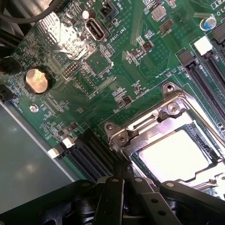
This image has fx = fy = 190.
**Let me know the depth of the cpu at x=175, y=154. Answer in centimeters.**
14.0 cm

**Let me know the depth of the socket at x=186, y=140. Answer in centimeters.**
13.4 cm

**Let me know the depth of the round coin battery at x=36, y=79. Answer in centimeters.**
14.6 cm

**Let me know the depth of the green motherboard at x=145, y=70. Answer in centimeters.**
12.9 cm

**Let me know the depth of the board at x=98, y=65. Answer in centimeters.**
13.5 cm

